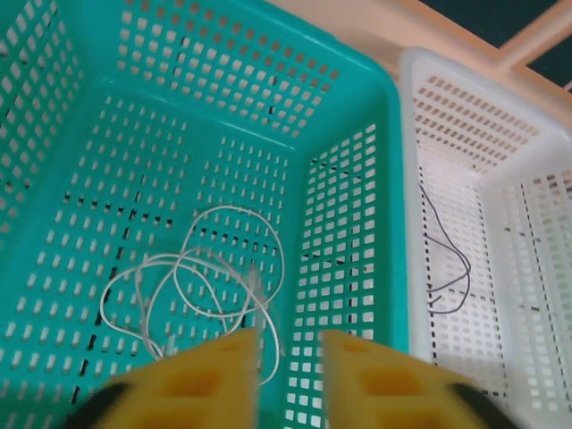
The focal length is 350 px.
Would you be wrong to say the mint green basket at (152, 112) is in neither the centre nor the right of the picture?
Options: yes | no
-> no
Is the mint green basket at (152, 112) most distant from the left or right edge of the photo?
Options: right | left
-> right
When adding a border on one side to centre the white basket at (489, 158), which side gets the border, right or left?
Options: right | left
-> right
